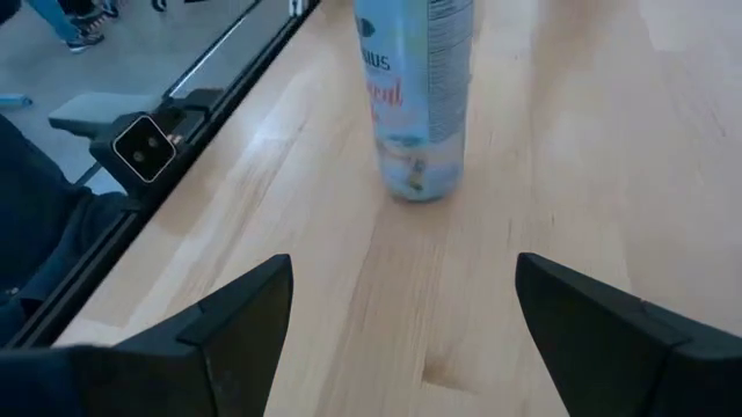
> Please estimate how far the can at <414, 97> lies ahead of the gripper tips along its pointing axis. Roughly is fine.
4 in
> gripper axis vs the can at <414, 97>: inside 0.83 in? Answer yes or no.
no
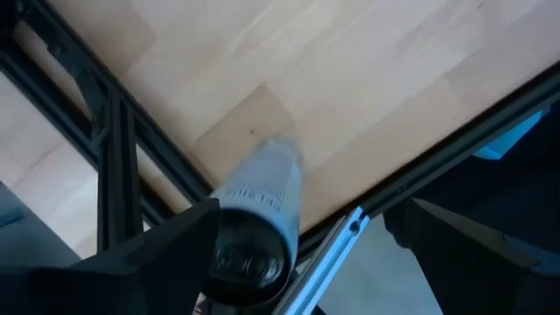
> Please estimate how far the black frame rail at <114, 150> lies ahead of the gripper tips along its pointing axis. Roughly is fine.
4 in
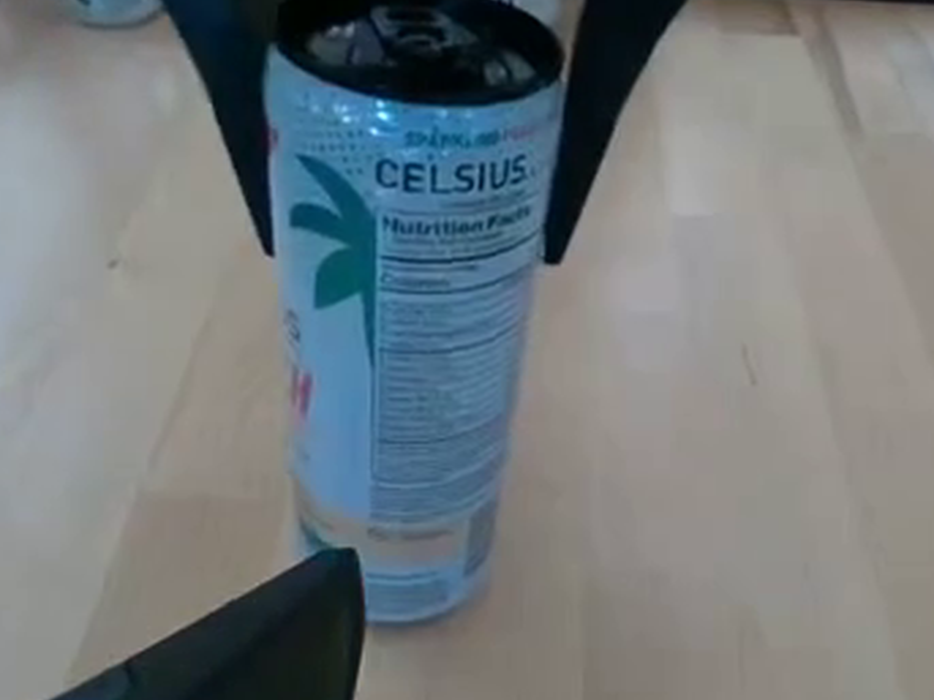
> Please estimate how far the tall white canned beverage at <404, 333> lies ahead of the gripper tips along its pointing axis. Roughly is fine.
3 in
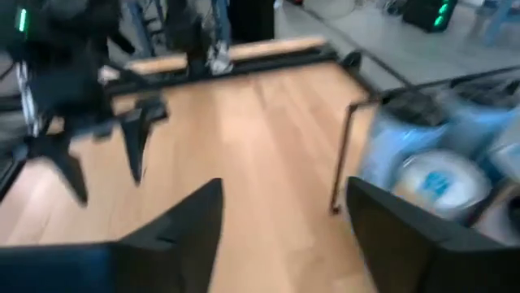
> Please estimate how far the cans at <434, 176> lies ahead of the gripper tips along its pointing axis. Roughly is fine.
3 in
